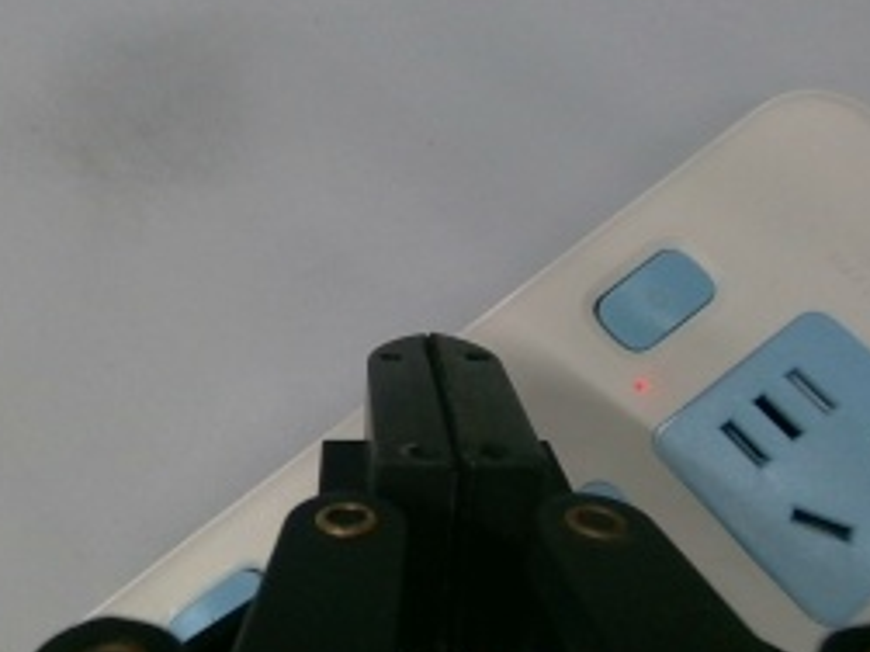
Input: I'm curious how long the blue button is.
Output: 1.8 cm
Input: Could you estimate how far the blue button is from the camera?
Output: 11.9 cm
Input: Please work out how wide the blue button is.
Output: 1.1 cm
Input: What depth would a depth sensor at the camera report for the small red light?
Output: 11.4 cm
